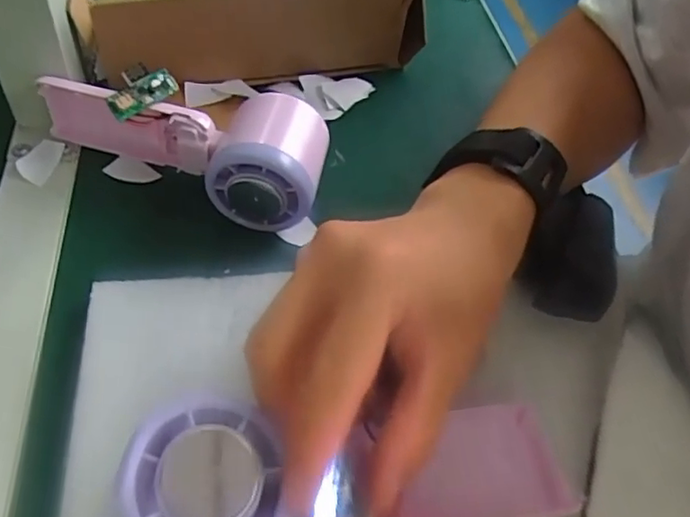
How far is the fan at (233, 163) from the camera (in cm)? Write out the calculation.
Edges: (52, 136), (326, 154)
True size ≈ 15.1 cm
Size in the image = √((326 − 52)² + (154 − 136)²) = 275 px
Focal length ≈ 610 px
Distance = focal length × true size ÷ size in the image = 610 × 15.1 ÷ 275 = 33.5 cm
